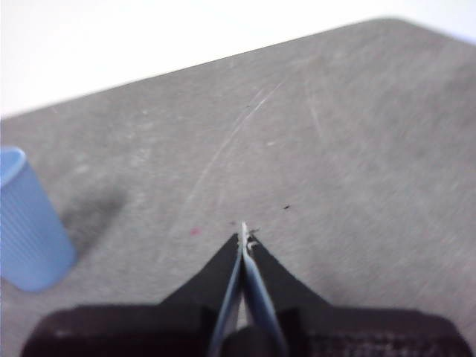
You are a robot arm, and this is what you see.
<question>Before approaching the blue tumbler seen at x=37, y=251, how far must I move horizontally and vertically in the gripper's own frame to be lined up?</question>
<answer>left: 17.0 cm, down: 8.5 cm</answer>
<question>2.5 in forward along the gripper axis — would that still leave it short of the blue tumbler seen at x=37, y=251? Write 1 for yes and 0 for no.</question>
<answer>1</answer>
